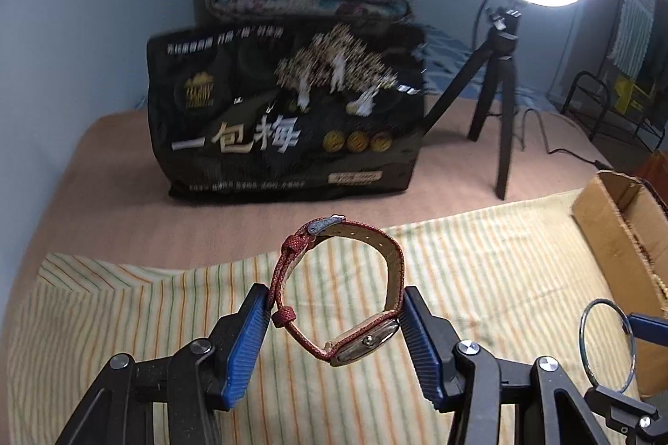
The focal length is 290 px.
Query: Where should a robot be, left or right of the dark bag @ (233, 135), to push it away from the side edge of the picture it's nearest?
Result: Left
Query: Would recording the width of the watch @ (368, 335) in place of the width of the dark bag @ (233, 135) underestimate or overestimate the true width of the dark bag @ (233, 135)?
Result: Underestimate
